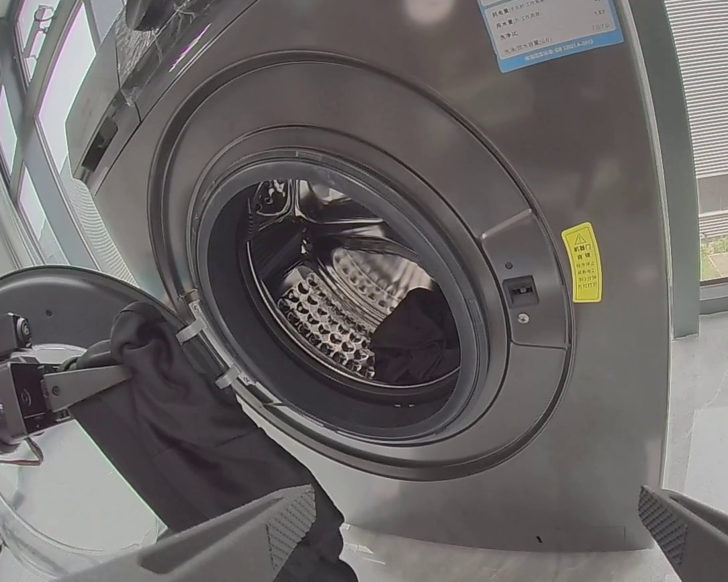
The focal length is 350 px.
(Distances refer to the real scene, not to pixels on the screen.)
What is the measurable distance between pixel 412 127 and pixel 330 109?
58mm

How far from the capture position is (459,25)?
15.4 cm

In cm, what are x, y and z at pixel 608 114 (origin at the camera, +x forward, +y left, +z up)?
(13.8, -11.8, 9.5)

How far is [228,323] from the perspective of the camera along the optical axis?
41.0 cm

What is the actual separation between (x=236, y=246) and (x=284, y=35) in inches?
9.67

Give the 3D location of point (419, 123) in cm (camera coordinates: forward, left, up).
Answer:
(19.5, -2.9, 9.9)

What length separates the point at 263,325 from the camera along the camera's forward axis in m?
0.451

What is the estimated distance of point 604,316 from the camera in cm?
18.9

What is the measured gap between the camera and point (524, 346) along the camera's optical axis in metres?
0.237

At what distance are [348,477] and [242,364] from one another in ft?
0.730

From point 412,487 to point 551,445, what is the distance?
8.61 inches

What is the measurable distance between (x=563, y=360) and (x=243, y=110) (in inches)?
11.87

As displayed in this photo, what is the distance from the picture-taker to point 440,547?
496mm

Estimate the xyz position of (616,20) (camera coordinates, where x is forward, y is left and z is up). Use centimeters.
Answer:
(11.5, -11.0, 13.7)

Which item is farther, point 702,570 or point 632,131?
point 632,131

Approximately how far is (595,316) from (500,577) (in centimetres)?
47.1

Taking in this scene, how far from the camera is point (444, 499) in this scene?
40.4 centimetres

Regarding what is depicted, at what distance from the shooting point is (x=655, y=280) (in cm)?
16.1

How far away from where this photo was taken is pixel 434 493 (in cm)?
40.3

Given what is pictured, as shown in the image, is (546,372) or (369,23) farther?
(546,372)

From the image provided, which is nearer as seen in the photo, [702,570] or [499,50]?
[702,570]

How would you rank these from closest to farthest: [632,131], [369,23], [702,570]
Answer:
1. [702,570]
2. [632,131]
3. [369,23]

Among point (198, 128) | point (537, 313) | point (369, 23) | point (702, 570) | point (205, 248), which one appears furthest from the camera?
point (205, 248)
